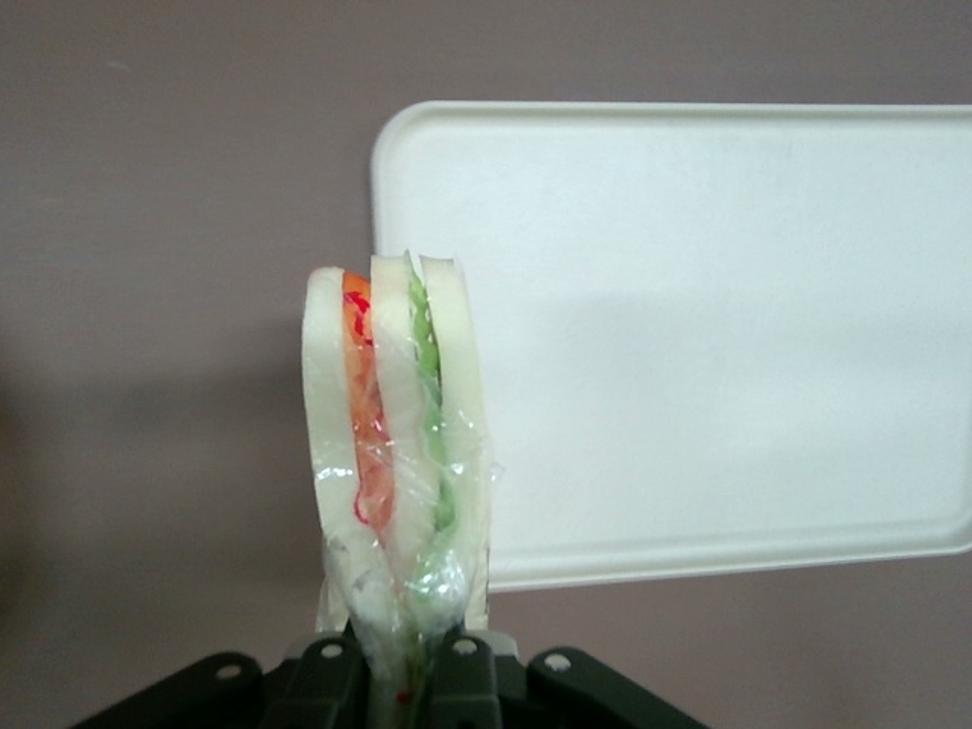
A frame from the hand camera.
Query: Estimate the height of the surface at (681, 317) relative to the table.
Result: Its height is 0.000m.
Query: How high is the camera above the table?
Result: It's 0.325m up.
